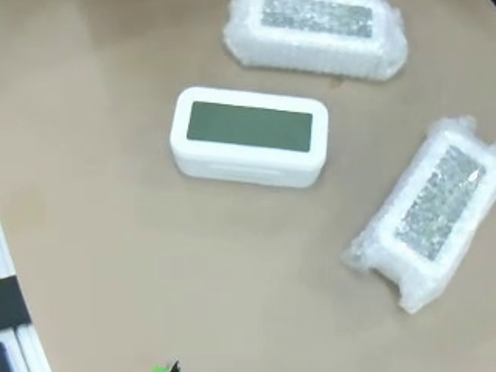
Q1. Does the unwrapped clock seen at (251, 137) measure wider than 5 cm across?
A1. Yep.

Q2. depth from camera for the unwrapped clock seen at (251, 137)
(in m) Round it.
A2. 0.48 m.

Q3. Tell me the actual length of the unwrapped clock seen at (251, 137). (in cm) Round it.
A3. 14 cm.

